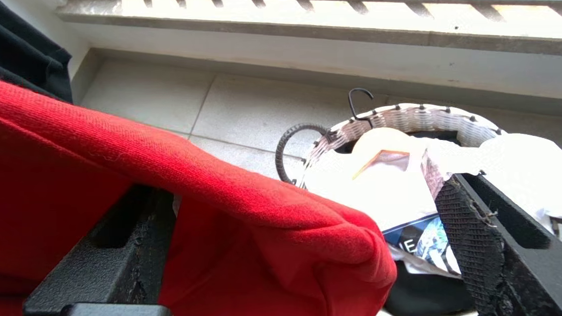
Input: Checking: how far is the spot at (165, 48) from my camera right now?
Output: 113.5 cm
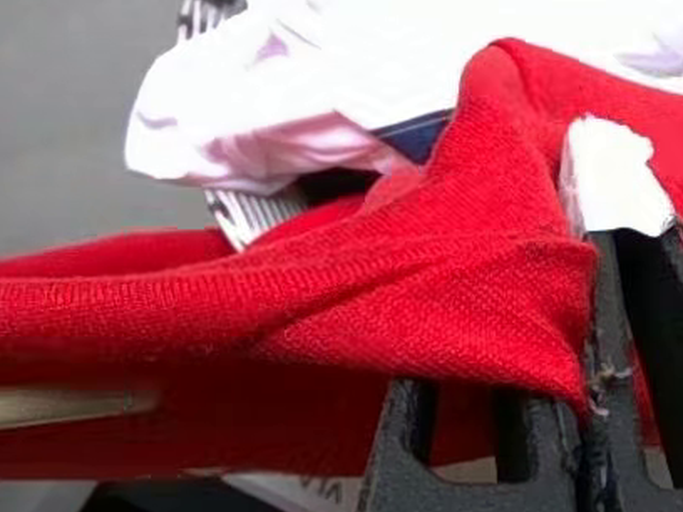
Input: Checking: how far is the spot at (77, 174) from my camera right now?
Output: 112.1 cm
